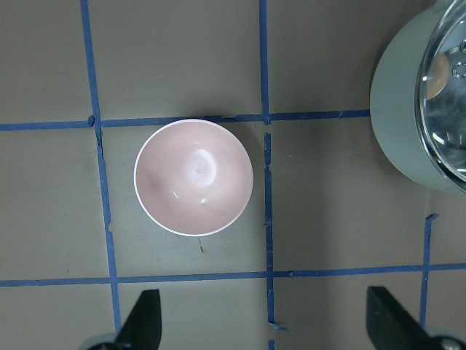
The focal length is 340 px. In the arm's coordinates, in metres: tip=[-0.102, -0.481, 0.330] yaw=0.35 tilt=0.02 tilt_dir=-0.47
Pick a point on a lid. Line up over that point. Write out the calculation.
Lid: at (442, 73)
Going straight down, the gripper lands at: (243, 193)
Gap right in the picture ≈ 0.240 m
Gap up in the picture ≈ 0.145 m
Picture right, in the arm's axes = (cos(yaw), sin(yaw)) = (cos(0.35), sin(0.35)) = (0.939, 0.343)
Picture up, in the arm's axes = (-sin(yaw), cos(yaw)) = (-0.343, 0.939)
Move = gap right * picture right + gap up * picture up = 0.240 * (0.939, 0.343) + 0.145 * (-0.343, 0.939) = (0.176, 0.218) m
Goal = tip + move = (-0.102, -0.481) + (0.176, 0.218) = (0.074, -0.263) m
Distance to move = sqrt(0.176^2 + 0.218^2) = 0.280 m
Lined up to begin with (within 0.02 m)? 0.280 >= 0.02, so no
